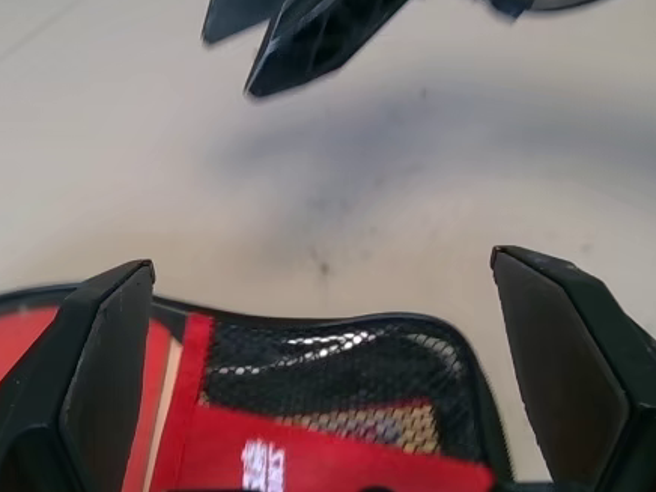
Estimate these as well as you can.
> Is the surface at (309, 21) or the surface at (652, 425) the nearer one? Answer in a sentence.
Of the surface at (309, 21) and the surface at (652, 425), nearest the camera position is the surface at (652, 425).
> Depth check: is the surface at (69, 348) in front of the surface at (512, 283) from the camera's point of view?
yes
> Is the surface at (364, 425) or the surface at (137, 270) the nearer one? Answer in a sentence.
In the depth comparison of the surface at (364, 425) and the surface at (137, 270), the closer one is the surface at (137, 270).
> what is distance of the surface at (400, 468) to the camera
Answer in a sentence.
Looking through the camera, the surface at (400, 468) is about 21.8 cm away.
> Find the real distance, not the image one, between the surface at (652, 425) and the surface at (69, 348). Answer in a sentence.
The distance of the surface at (652, 425) from the surface at (69, 348) is about 8.0 cm.
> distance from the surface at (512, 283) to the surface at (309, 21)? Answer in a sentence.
Measured point to point, the surface at (512, 283) and the surface at (309, 21) are 15.6 cm apart.
